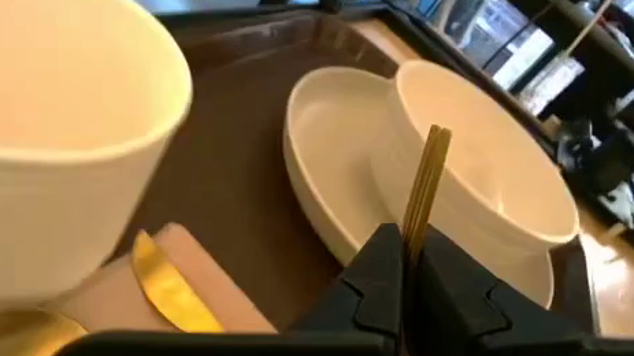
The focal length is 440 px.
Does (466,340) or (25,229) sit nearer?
(466,340)

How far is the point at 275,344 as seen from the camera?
0.118ft

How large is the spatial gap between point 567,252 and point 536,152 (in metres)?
0.161

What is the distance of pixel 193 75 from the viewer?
29.3 centimetres

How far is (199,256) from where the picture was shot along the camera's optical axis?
0.203m

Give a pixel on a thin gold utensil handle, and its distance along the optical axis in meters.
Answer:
[425,184], 0.096 meters

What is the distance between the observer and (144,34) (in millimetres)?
152

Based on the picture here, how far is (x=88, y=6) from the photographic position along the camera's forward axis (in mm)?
147

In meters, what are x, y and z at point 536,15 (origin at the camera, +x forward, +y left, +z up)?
(0.826, -0.427, 0.316)

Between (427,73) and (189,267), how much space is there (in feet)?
0.668

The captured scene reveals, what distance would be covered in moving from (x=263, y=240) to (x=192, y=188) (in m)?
0.045

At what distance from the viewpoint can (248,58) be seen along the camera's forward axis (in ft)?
1.119

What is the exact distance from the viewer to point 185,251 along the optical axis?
0.658 ft

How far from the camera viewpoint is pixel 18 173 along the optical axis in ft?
0.328

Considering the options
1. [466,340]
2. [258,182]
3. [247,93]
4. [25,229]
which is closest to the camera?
[466,340]

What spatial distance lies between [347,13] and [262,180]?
0.300 meters

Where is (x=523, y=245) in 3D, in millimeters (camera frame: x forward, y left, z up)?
(230, -110, -36)

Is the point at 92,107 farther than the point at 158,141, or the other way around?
the point at 92,107
